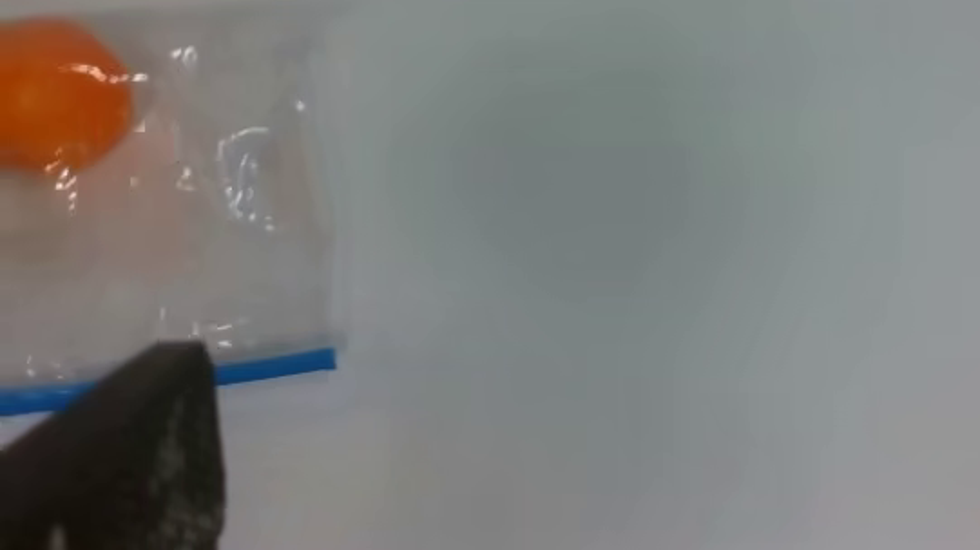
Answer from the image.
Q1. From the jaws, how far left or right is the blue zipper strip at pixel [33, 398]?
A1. left: 22.5 centimeters

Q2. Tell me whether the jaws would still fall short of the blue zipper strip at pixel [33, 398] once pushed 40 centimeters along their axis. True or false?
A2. false

